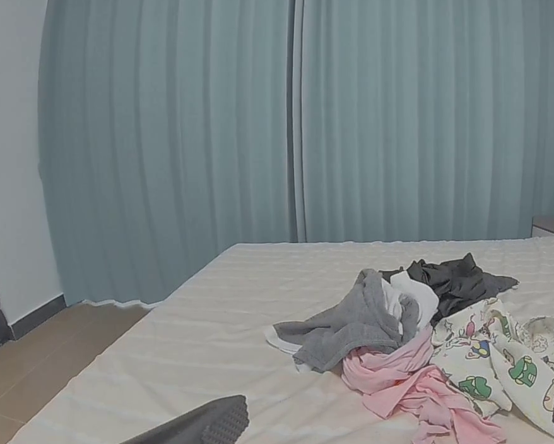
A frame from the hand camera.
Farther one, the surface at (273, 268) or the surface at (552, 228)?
The more distant is the surface at (552, 228).
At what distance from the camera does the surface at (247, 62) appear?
It's about 160 cm away.
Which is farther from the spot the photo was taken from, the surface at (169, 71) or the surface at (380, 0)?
I think the surface at (169, 71).
